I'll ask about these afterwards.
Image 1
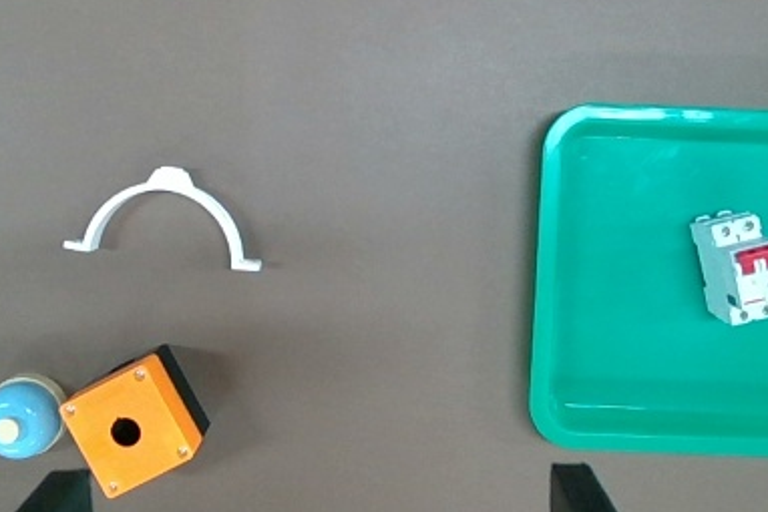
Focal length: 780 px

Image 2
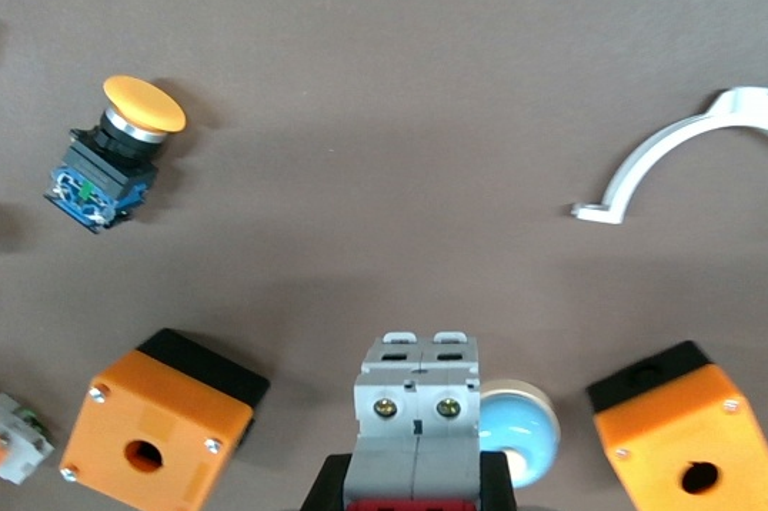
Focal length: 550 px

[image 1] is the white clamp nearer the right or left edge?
Left.
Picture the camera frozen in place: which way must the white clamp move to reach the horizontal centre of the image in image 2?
Left.
